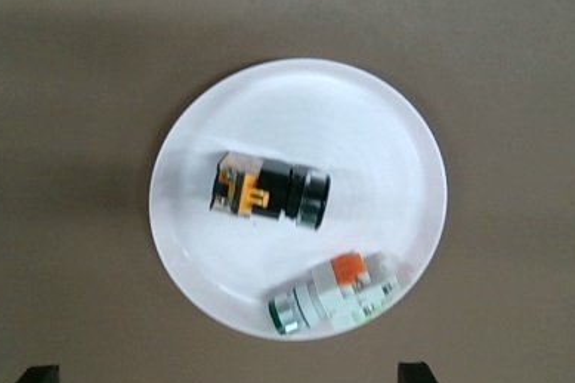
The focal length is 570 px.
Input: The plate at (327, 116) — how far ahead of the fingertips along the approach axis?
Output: around 7.8 inches
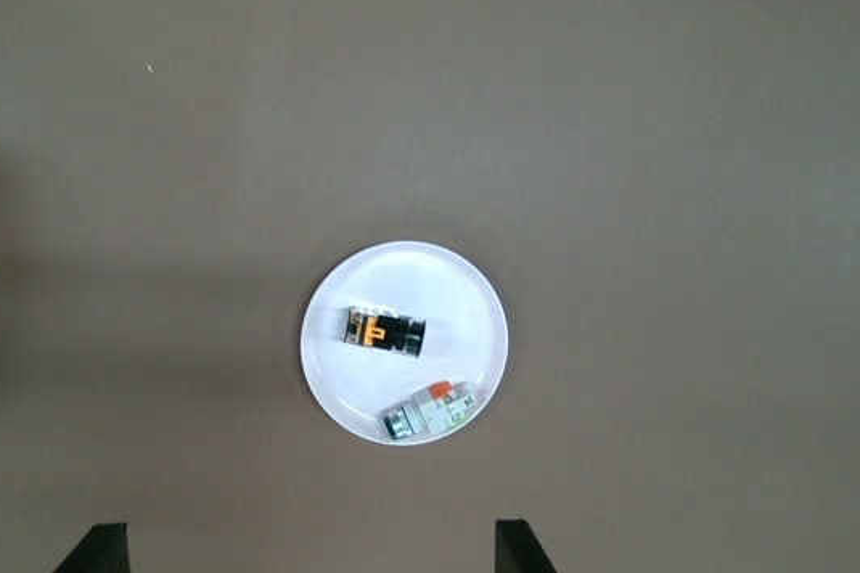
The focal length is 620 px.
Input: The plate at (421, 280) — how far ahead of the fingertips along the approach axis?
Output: around 15.7 inches
